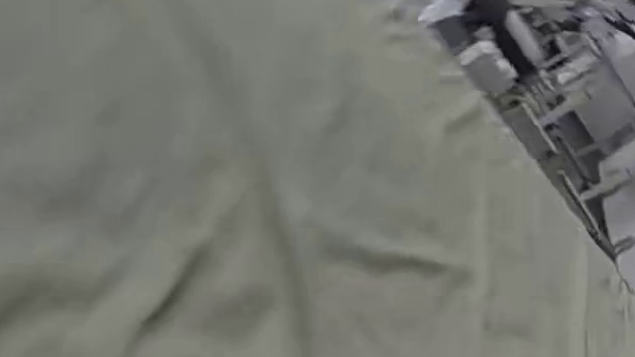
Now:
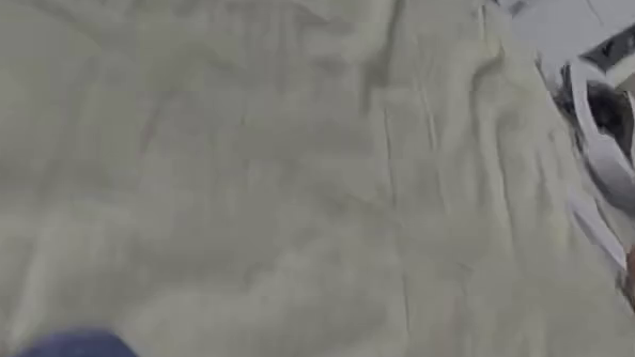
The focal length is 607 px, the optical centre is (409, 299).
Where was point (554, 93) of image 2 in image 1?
out of view
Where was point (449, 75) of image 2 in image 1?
out of view
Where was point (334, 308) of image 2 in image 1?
out of view
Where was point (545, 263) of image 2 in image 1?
out of view
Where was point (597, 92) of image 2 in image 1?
out of view
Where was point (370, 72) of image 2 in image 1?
out of view
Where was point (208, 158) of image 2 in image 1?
out of view
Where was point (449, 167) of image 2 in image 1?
out of view
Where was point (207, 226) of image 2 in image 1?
out of view
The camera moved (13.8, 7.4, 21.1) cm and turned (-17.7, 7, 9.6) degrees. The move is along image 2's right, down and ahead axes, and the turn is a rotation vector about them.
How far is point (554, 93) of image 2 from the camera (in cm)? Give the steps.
Match in image 1: out of view, so can't triangulate
Estimated depth ≈ 99.1 cm
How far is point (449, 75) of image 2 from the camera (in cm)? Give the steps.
Match in image 1: out of view, so can't triangulate
Estimated depth ≈ 60.4 cm
